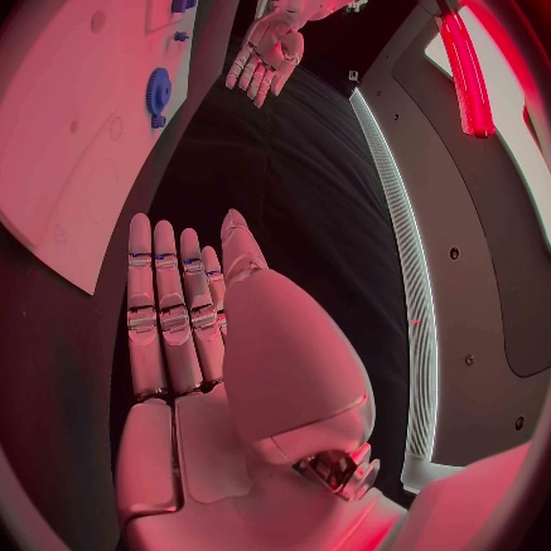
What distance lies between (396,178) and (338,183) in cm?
96.6

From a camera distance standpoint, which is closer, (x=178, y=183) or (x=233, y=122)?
(x=178, y=183)

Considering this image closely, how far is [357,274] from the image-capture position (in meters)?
0.902

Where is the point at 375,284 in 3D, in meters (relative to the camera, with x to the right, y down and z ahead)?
(0.617, 0.043, 0.964)

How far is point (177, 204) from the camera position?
54.4cm

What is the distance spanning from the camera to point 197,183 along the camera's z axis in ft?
1.986

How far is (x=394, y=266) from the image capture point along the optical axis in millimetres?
1146

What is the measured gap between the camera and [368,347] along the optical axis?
32.03 inches

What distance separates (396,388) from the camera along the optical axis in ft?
2.816

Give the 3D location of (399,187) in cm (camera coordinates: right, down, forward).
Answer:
(126.0, -70.6, 139.9)

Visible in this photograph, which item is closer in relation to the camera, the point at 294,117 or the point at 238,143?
the point at 238,143

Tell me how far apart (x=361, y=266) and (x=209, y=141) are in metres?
0.974

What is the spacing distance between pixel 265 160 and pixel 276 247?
407 millimetres

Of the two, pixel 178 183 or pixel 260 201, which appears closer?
pixel 178 183

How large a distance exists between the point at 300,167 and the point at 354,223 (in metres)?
0.446

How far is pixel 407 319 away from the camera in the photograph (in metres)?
1.053

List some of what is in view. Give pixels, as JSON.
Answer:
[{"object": "gear", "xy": [158, 95]}]

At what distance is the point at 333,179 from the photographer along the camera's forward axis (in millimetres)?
1061
